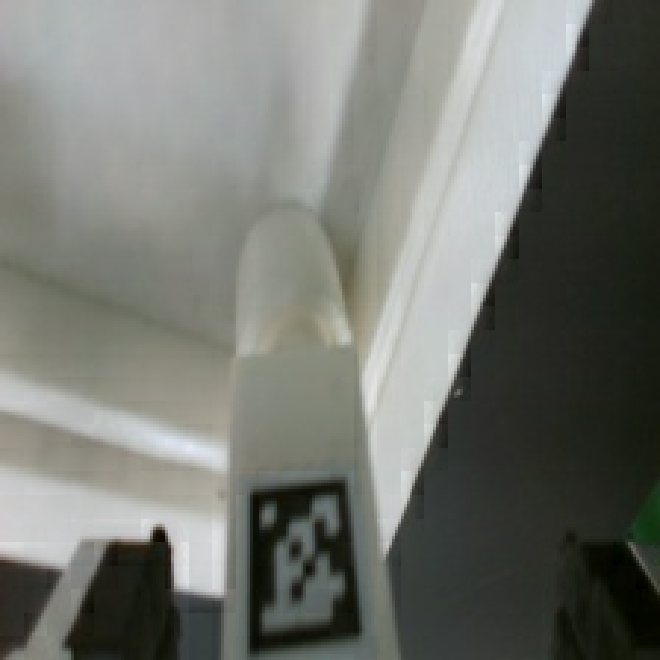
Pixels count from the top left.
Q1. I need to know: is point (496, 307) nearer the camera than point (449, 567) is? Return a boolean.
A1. True

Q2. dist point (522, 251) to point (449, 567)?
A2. 13.2 cm

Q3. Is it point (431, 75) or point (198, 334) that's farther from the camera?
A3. Point (198, 334)

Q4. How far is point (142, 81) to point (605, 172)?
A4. 16.4 cm

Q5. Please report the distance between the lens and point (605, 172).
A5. 17.8 cm

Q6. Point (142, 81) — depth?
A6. 13.4 cm

